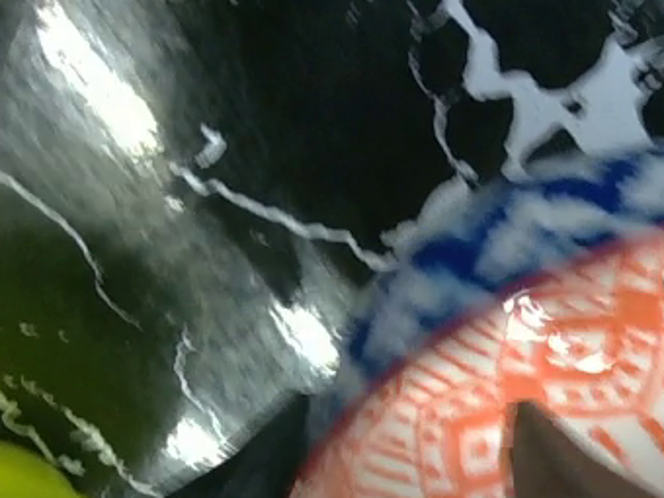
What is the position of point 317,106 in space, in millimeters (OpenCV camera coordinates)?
(-2, -23, 127)

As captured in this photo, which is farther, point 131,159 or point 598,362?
point 598,362

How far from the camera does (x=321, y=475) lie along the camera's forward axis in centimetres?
11.9

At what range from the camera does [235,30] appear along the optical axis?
4.66 inches

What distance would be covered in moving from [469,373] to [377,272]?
0.095 feet

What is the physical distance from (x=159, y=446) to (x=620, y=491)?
117 millimetres

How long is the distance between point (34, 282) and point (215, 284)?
0.105 feet

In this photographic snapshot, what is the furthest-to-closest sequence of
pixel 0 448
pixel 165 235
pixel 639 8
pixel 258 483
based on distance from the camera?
pixel 0 448, pixel 165 235, pixel 639 8, pixel 258 483

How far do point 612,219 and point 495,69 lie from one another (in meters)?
0.036

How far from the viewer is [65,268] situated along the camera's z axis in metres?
0.144

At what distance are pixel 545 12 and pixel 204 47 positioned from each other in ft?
0.173

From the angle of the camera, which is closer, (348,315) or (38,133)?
(38,133)

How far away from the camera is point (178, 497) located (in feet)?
0.313

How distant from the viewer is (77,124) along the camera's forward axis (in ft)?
0.413

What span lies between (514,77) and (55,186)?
78mm

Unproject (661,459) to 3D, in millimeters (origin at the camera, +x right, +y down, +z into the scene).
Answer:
(73, 47, 159)

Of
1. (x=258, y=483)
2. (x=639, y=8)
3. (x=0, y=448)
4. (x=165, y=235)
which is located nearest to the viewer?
(x=258, y=483)

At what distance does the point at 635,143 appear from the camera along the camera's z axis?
13.7 centimetres

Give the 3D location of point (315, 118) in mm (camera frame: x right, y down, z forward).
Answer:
(-2, -21, 129)

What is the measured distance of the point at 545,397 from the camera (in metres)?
0.160

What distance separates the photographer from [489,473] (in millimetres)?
157

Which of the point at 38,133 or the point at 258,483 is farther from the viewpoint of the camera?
the point at 38,133

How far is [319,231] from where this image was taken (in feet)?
0.471
